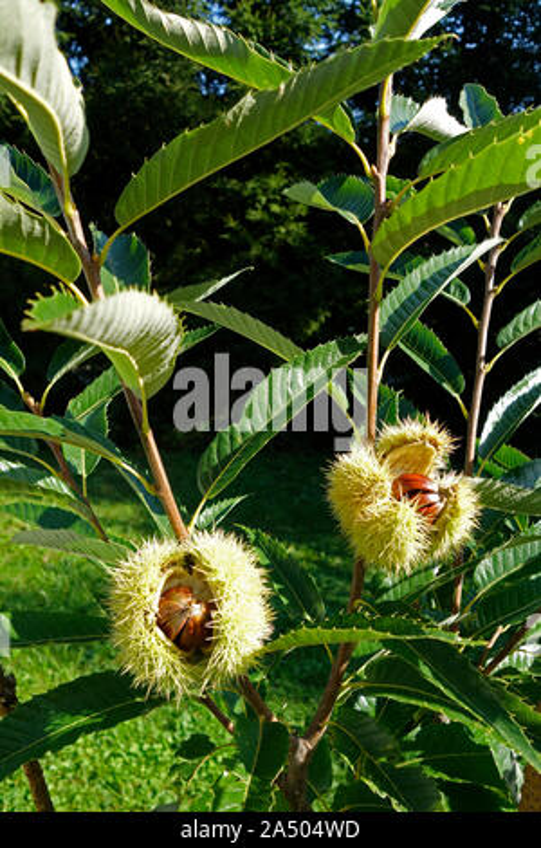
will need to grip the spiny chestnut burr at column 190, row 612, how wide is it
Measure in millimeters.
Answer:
approx. 68 mm
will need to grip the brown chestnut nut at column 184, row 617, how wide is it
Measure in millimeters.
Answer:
approx. 27 mm
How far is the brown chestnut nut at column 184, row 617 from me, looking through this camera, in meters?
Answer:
approx. 0.467 m
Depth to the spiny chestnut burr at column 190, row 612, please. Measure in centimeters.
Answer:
approx. 46.5 cm
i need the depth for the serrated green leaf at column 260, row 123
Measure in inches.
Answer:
approx. 16.2 in
